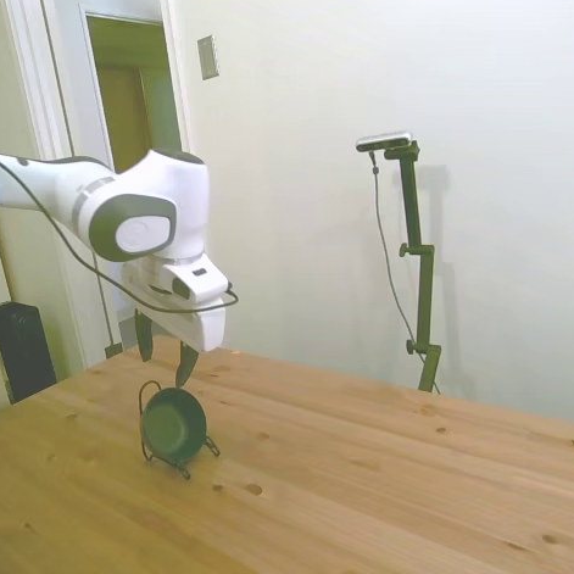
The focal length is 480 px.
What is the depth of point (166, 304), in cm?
69.3
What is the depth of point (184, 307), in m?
0.670
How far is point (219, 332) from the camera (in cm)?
66.6
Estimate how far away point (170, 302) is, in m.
0.690
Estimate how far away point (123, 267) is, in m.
0.743
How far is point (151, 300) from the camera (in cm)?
71.5
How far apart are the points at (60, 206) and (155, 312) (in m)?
0.205
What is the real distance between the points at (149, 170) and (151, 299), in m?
0.210
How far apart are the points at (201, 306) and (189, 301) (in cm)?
1.8
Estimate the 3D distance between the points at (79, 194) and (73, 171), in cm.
5.2
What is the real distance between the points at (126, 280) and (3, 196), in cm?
23.1
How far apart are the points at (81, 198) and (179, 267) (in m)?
0.153
